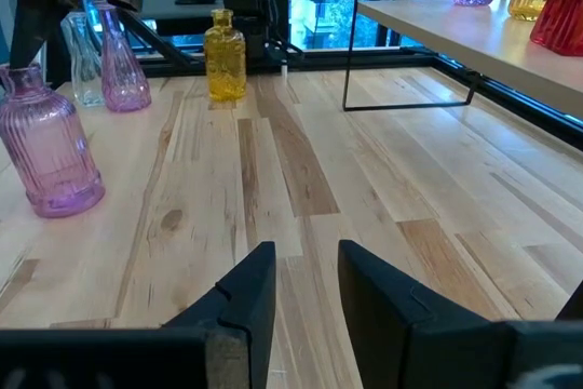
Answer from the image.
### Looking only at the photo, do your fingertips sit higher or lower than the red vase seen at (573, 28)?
lower

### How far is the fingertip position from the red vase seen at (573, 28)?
235mm

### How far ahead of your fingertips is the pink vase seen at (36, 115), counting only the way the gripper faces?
186mm

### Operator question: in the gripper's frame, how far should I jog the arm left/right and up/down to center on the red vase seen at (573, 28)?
right 172mm, up 76mm

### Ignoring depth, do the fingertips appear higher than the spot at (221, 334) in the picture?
yes

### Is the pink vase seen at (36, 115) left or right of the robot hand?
left

